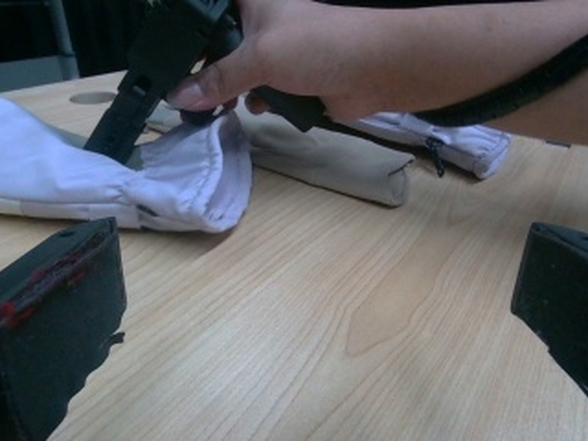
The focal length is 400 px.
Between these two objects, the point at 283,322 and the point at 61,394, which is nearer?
the point at 61,394

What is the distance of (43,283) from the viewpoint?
2.53 inches

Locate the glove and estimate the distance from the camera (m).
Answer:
(101, 173), 0.212 m

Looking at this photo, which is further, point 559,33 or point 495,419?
point 559,33

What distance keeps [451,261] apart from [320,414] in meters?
0.119

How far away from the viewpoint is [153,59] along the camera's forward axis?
0.204 metres

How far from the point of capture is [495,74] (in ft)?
0.663

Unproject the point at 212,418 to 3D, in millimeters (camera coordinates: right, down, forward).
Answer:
(-28, 68, 135)

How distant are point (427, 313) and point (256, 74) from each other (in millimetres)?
150

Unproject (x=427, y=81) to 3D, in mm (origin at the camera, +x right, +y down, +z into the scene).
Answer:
(70, -73, 212)

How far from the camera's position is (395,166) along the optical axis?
29.5 cm

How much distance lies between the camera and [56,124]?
1.171 ft

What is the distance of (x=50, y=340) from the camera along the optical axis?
0.065m

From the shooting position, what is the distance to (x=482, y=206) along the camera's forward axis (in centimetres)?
27.4

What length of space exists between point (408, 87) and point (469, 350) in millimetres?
136

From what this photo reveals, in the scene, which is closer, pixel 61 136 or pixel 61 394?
pixel 61 394

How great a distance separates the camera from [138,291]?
18.4cm

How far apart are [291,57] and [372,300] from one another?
0.131 metres
